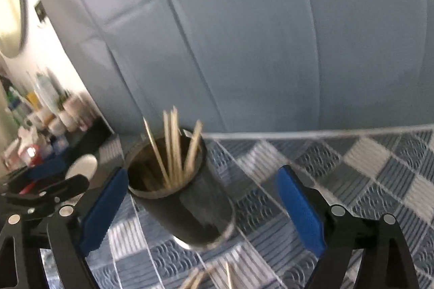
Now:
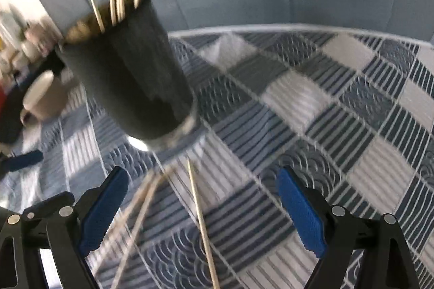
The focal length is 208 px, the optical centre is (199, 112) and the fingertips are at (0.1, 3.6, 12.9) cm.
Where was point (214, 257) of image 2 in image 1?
out of view
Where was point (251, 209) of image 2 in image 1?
out of view
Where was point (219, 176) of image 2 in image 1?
[250, 275]
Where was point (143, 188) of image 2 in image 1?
[190, 279]
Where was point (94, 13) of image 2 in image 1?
[149, 140]
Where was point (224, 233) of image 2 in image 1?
out of view
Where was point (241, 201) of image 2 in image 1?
out of view
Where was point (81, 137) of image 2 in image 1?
[127, 226]
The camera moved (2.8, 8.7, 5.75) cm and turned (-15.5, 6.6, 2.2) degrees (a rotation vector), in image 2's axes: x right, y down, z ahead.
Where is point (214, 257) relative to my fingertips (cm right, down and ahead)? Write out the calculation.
Same point in image 1: out of view, so can't triangulate
Depth by eye ~ 16.1 cm
Right of the camera ~ 1.4 cm
Down from the camera ~ 13.8 cm
From the fingertips = (right, down, depth) - fingertips = (1.4, 13.8, 16.1) - (0.1, 3.6, 12.9) = (1.3, 10.2, 3.2) cm
Between the fingers? no
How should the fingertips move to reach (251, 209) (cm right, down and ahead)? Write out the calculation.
Same point in image 1: out of view, so can't triangulate
Depth by eye ~ 18.2 cm
Right of the camera ~ 5.0 cm
Down from the camera ~ 9.5 cm
From the fingertips = (right, down, depth) - fingertips = (5.0, 9.5, 18.2) - (0.1, 3.6, 12.9) = (4.9, 5.9, 5.3) cm
Between the fingers? no
